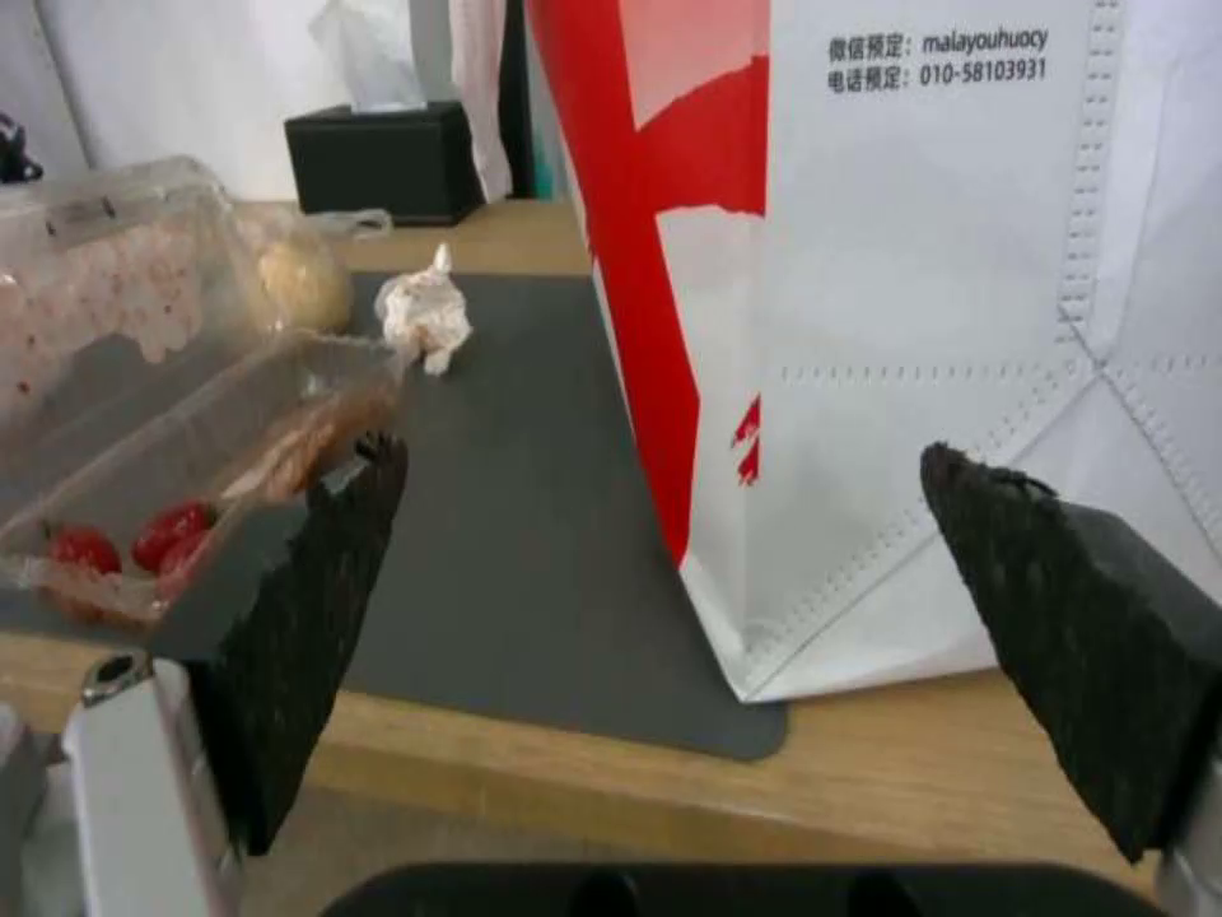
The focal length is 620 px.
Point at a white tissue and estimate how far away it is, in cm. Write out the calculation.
Location: (421, 307)
Edges: (382, 327), (464, 301)
Apparent span = sqrt((464 - 382)^2 + (327 - 301)^2) = 86 px
Physical span ≈ 6.0 cm
Depth = focal length * physical span / apparent span = 620 * 6.0 / 86 = 43.3 cm
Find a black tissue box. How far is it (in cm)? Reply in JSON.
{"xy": [405, 163], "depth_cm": 72.8}
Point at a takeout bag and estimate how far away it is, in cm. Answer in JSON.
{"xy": [889, 227], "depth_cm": 17.2}
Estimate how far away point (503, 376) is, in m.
0.43
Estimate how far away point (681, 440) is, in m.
0.21
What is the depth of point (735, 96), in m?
0.17
